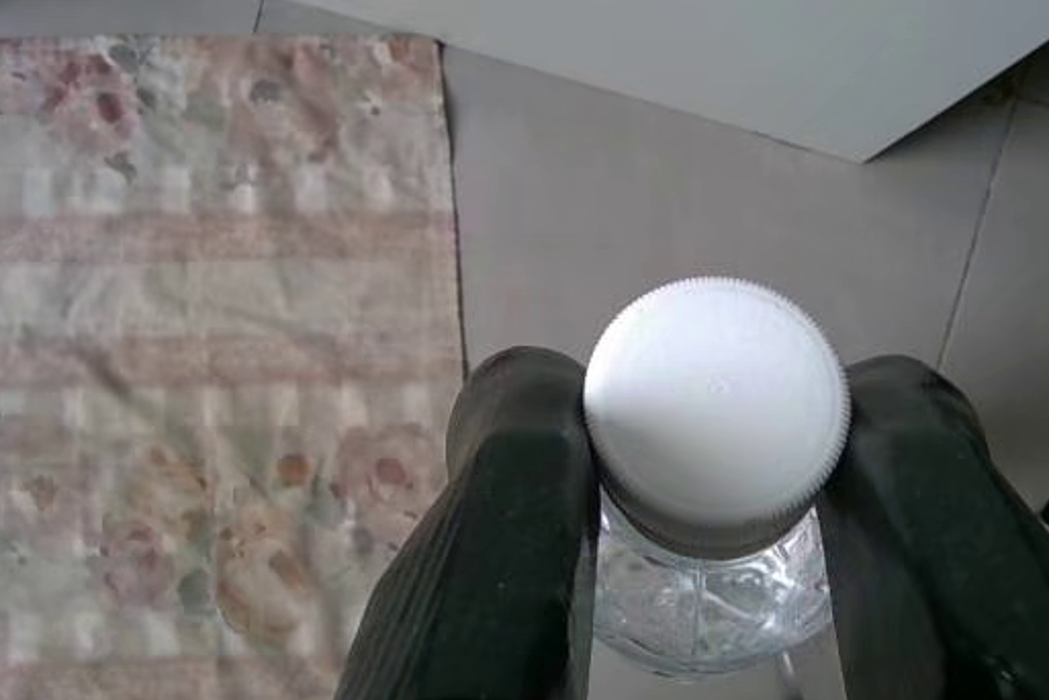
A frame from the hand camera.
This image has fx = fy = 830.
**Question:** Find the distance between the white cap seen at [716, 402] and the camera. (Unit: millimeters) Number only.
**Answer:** 80

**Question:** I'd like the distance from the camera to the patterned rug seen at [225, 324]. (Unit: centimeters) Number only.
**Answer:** 63.4

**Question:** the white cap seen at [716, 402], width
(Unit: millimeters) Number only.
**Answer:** 27

